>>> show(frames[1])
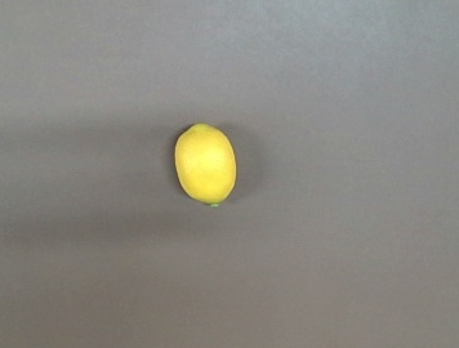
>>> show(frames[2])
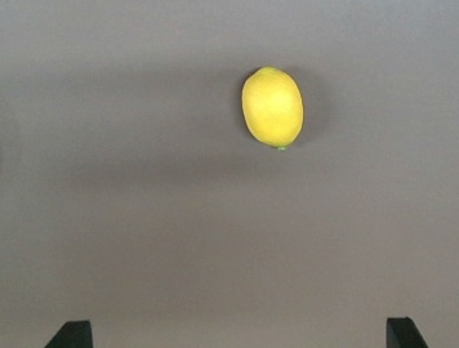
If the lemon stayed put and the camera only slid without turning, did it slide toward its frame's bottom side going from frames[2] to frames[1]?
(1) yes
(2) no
(2) no
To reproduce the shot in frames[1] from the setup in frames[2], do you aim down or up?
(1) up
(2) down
(1) up
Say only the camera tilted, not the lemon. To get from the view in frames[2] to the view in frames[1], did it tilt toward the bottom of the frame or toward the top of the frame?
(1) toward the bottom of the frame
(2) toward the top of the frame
(2) toward the top of the frame
